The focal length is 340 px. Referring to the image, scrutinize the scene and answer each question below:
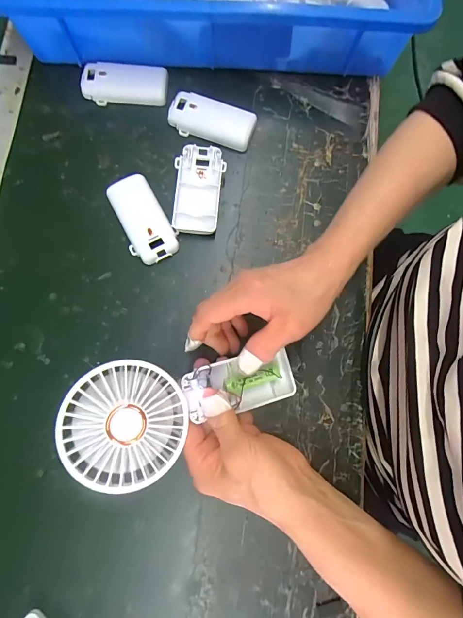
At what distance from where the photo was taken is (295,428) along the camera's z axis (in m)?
0.321

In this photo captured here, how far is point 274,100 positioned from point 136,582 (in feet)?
1.645

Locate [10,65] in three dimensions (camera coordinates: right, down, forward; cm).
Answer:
(-25.6, -28.1, 39.4)

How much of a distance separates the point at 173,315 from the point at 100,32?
29.5 cm

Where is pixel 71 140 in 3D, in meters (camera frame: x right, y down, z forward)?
(-0.177, -0.186, 0.377)

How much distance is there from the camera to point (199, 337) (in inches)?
10.58

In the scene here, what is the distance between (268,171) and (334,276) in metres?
0.176

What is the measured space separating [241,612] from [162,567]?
7.8cm

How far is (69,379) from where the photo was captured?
325 mm

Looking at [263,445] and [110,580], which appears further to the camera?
[110,580]

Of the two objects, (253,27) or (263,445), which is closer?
(263,445)

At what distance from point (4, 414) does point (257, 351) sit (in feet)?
0.820

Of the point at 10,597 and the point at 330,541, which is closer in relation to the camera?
the point at 330,541

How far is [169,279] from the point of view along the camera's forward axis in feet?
1.130

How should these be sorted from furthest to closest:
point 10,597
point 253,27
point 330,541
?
point 253,27, point 10,597, point 330,541

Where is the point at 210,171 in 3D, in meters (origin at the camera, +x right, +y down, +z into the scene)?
(-0.022, -0.146, 0.363)

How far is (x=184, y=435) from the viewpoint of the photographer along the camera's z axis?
9.66 inches

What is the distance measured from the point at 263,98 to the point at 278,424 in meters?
0.354

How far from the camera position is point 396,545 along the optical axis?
10.25 inches

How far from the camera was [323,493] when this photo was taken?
0.254 meters

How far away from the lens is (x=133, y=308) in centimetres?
33.9

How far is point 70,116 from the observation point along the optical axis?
1.258 feet

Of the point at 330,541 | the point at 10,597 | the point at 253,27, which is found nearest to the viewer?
the point at 330,541
